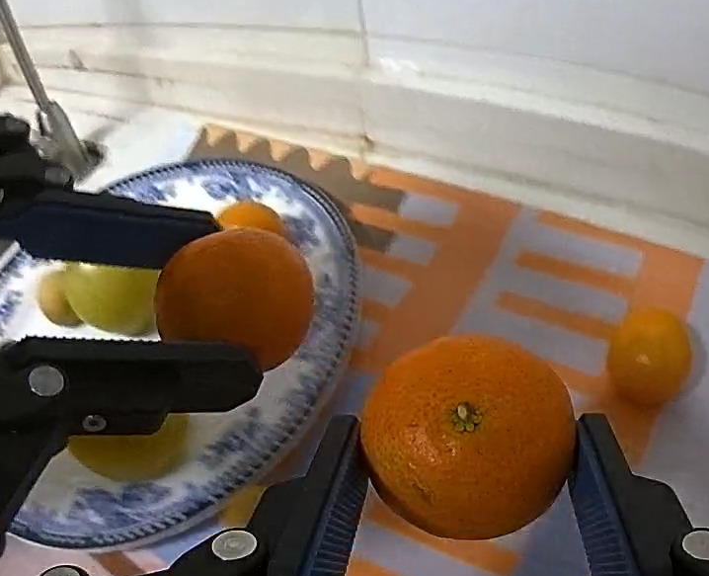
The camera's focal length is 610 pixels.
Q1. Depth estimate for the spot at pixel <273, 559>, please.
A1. 7.9 centimetres.

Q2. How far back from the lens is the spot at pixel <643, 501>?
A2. 8.0 centimetres.

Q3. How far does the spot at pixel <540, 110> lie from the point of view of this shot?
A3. 26.1 centimetres.

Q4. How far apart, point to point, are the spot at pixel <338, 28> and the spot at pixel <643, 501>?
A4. 29.4 centimetres.

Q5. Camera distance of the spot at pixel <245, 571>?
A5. 7.6 centimetres.

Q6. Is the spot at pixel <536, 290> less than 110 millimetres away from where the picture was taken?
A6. Nope.

